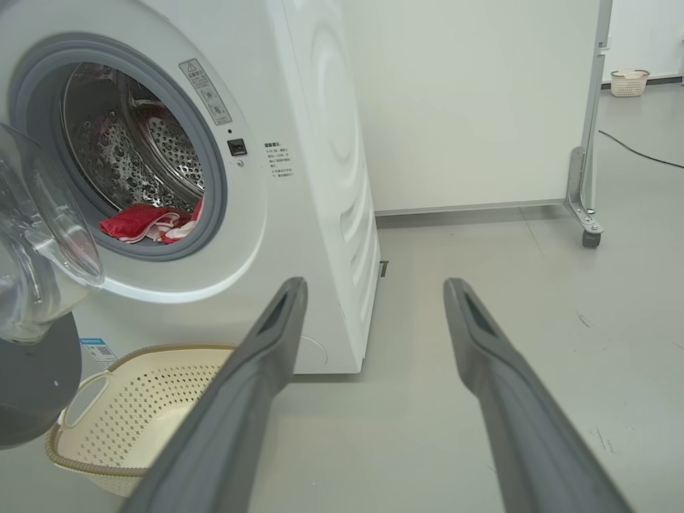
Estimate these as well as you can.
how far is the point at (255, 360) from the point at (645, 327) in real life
~83.0 centimeters
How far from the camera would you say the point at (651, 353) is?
~58.5 centimeters
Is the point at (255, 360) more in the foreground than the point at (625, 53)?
yes
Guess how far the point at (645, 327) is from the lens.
~63.4 centimeters
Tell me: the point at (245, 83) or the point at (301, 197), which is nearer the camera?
the point at (245, 83)
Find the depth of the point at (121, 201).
~62.9 centimeters
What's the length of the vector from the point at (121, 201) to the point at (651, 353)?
~97.7 centimeters
